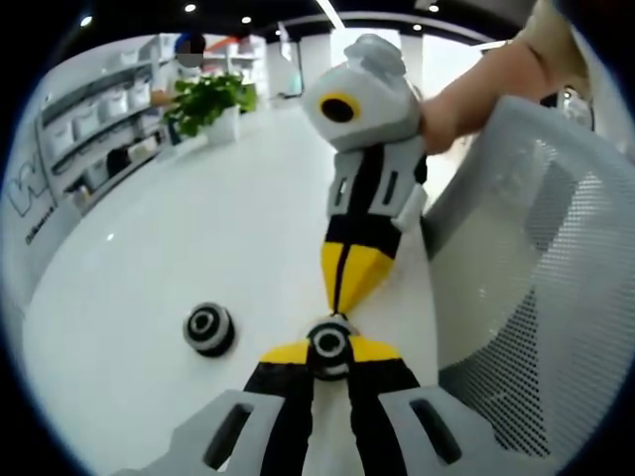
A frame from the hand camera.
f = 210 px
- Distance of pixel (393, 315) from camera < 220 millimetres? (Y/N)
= Y
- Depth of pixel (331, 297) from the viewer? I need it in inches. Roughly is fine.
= 6
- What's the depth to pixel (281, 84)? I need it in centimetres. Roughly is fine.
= 365
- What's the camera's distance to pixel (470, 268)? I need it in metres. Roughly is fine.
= 0.17
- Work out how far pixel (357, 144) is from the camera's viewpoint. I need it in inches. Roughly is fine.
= 6
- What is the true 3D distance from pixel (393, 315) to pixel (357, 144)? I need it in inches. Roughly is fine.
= 5
